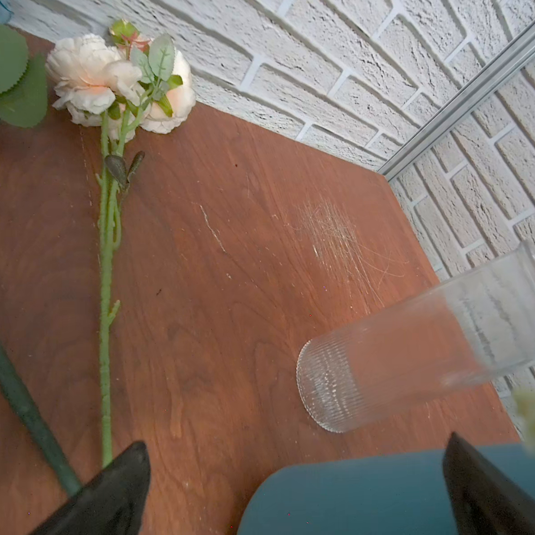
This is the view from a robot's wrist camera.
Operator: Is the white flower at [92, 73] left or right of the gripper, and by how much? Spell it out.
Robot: Left sixteen centimetres.
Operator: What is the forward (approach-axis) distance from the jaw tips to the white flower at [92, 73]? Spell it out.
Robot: Twenty-two centimetres.
